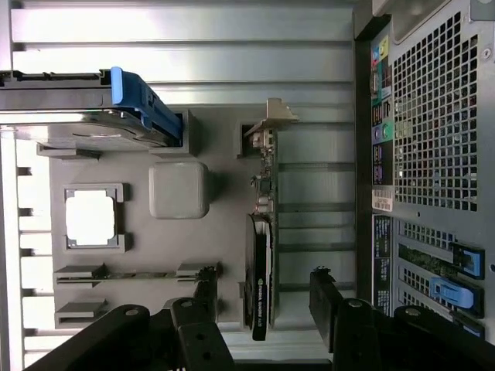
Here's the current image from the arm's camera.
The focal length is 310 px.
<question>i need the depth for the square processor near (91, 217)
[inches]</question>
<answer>Around 10.8 inches</answer>
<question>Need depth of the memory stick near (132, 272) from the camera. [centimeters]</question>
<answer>Around 29.1 centimeters</answer>
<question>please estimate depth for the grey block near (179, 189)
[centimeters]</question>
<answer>Around 15.1 centimeters</answer>
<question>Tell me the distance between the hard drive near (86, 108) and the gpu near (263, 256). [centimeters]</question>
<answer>Around 14.4 centimeters</answer>
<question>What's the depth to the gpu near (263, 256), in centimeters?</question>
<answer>Around 21.8 centimeters</answer>
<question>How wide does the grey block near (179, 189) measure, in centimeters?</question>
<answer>Around 2.8 centimeters</answer>
